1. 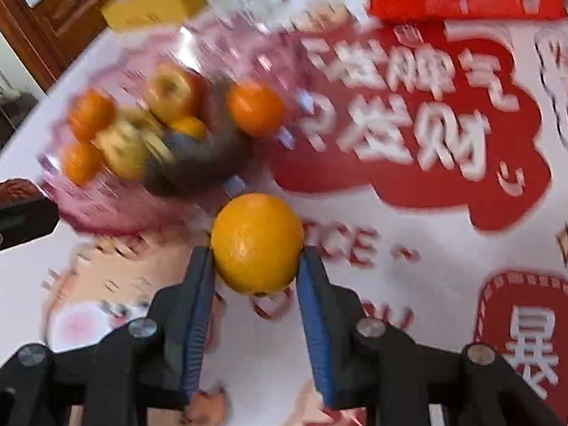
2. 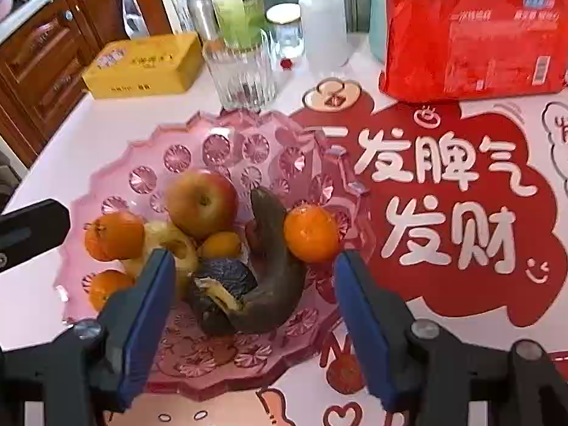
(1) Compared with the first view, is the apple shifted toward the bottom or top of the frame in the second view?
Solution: Bottom
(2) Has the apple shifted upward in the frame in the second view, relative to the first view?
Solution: No
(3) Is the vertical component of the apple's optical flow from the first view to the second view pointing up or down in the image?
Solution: Down
